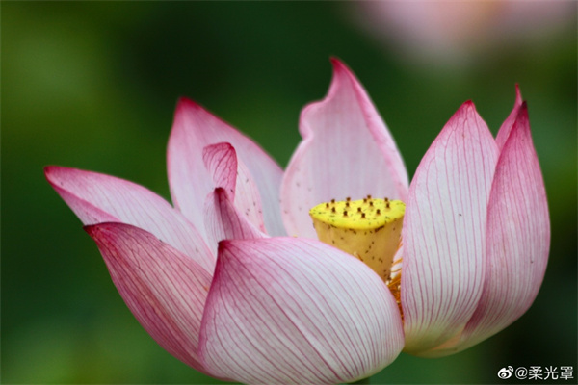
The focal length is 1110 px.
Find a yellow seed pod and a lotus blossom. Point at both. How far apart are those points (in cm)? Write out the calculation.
Yellow seed pod: at (362, 229), depth: about 39.9 cm
Lotus blossom: at (303, 279), depth: about 33.9 cm
Gap in the image plane: about 2.6 cm
Depth gap = 39.9 - 33.9 = 6.0 cm
Distance = sqrt(gap in the image plane^2 + depth gap^2) = sqrt(2.6^2 + 6.0^2) = 6.5 cm
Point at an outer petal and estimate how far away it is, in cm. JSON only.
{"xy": [447, 231], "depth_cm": 35.6}
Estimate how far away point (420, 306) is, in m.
0.361
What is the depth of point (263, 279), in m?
0.338
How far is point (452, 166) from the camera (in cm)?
35.9
